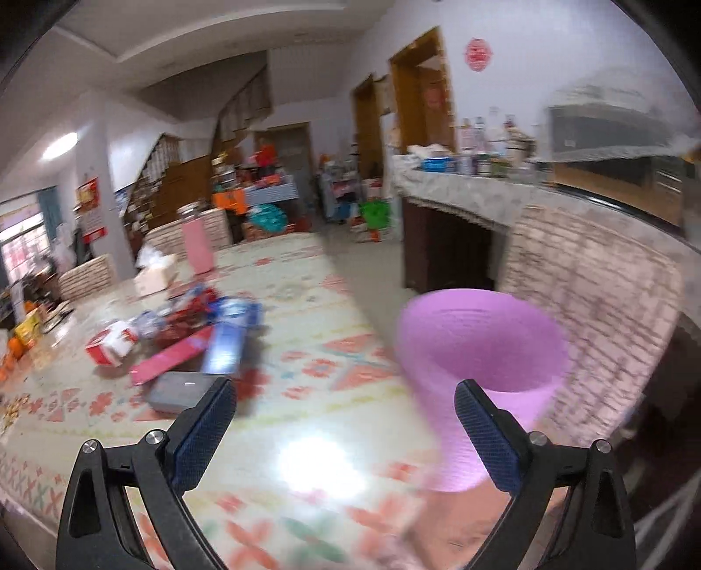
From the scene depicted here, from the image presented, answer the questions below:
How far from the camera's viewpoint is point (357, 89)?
2977 millimetres

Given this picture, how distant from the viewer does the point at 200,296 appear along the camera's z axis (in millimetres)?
392

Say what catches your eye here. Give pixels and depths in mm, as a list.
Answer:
- blue box (230, 342): 262 mm
- purple bin (478, 364): 388 mm

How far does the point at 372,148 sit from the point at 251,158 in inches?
68.59

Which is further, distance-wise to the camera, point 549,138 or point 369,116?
point 369,116

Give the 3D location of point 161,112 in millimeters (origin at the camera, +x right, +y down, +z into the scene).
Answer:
(-3505, -3603, 3223)

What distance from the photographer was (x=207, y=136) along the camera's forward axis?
3.905m

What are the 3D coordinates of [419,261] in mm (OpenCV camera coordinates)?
(475, -266, 1690)

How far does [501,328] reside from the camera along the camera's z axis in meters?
0.349

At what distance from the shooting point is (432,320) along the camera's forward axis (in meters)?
0.362

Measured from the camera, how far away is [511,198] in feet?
2.582

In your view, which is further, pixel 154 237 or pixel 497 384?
pixel 154 237

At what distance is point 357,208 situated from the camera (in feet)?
12.939

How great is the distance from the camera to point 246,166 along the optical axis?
3.015 m

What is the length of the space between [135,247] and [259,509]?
155.93 inches

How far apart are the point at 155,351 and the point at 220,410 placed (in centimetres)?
36.1

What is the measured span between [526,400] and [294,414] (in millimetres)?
209

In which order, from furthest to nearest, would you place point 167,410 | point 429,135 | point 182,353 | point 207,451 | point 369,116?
point 369,116 > point 429,135 > point 182,353 > point 167,410 > point 207,451
